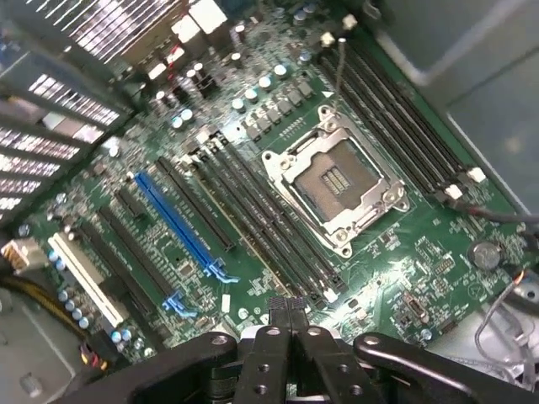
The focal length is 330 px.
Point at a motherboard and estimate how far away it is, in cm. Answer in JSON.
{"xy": [300, 172], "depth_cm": 25.4}
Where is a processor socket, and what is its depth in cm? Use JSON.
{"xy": [338, 183], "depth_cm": 25.5}
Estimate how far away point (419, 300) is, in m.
0.252
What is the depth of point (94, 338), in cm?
25.3
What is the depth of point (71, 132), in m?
0.232
